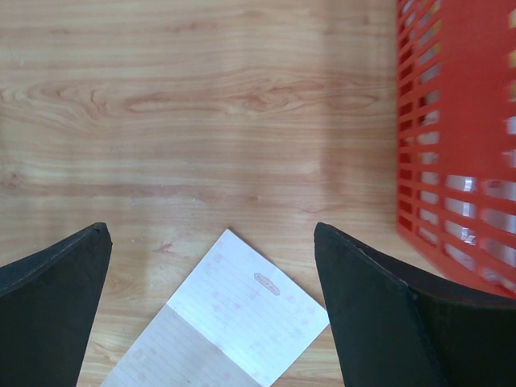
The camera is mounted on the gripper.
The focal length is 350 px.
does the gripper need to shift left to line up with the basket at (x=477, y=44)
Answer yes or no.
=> No
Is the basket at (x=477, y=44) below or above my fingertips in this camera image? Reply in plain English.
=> The basket at (x=477, y=44) appears above the fingertips in the camera image.
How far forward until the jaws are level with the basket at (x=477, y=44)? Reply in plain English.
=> For the fingertips to be even with the basket at (x=477, y=44), the arm must advance 9.7 centimeters.
